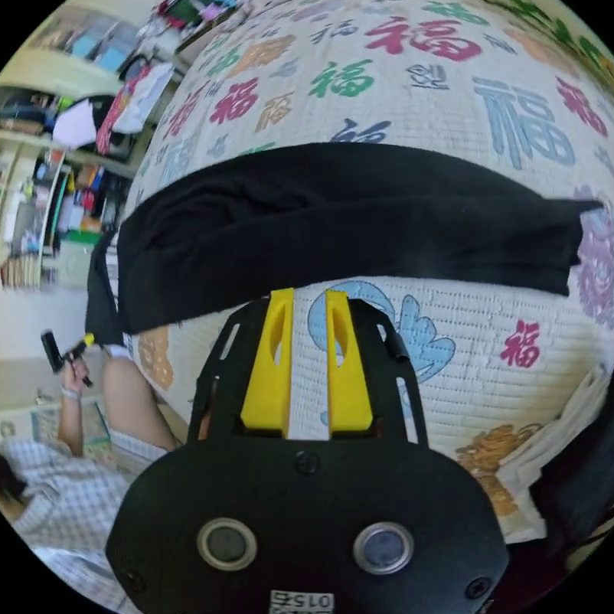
What's the distance from my viewpoint to the point at (175, 262)?
Options: 54 centimeters | 20 centimeters | 12 centimeters | 33 centimeters
Answer: 33 centimeters
Would you say the point at (323, 202) or the point at (498, 279) is farther from the camera?
Options: the point at (323, 202) | the point at (498, 279)
Answer: the point at (323, 202)
Tell me the distance from the viewpoint to the point at (296, 396).
Options: 24 centimeters | 13 centimeters | 7 centimeters | 47 centimeters
Answer: 24 centimeters
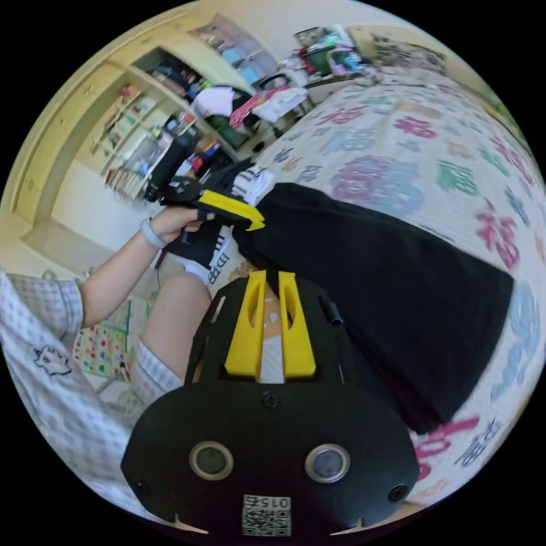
What's the distance from my viewpoint to the point at (269, 219)?
Options: 27 centimeters | 13 centimeters
Answer: 27 centimeters
Would you say the point at (170, 197) or the point at (356, 164) is farther from the camera?
Options: the point at (170, 197) | the point at (356, 164)
Answer: the point at (356, 164)
Tell me the distance from the viewpoint to the point at (198, 153).
Options: 265 centimeters | 146 centimeters
Answer: 146 centimeters
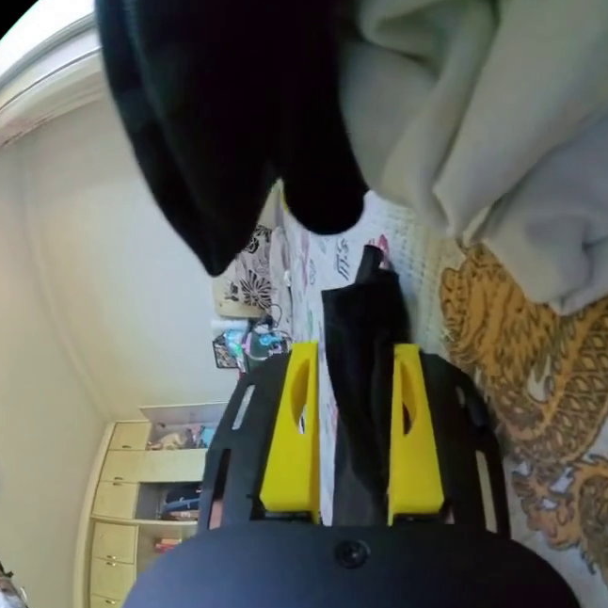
What's the distance from my viewpoint to the point at (477, 303)?
Options: 20 centimeters | 43 centimeters | 9 centimeters | 95 centimeters
Answer: 9 centimeters
Would you say the point at (481, 272) or the point at (529, 307) is farther from the camera?
Options: the point at (481, 272) | the point at (529, 307)
Answer: the point at (481, 272)
Tell me the distance from the viewpoint to the point at (204, 346).
Options: 243 centimeters | 382 centimeters
Answer: 243 centimeters
